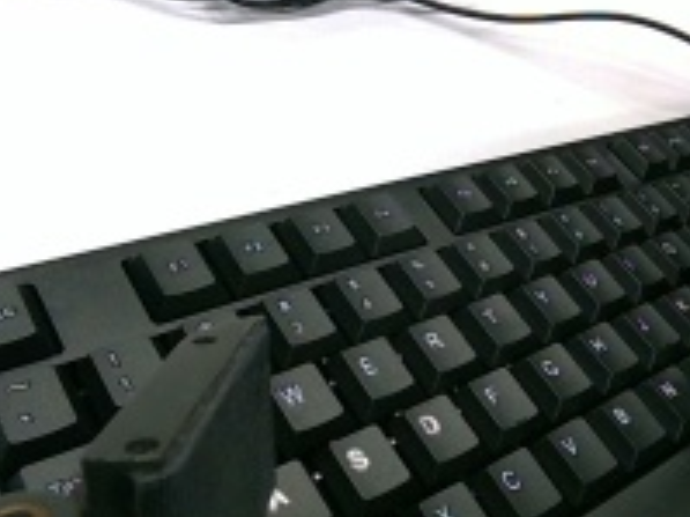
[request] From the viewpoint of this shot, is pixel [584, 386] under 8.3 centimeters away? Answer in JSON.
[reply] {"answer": false}
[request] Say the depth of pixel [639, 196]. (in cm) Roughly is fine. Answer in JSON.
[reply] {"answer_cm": 24}
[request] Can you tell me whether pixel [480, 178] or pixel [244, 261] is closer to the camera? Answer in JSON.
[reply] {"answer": "pixel [244, 261]"}
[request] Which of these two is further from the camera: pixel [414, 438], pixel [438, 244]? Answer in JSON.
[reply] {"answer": "pixel [438, 244]"}
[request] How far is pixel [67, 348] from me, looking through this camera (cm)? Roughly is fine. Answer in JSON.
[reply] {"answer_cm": 16}
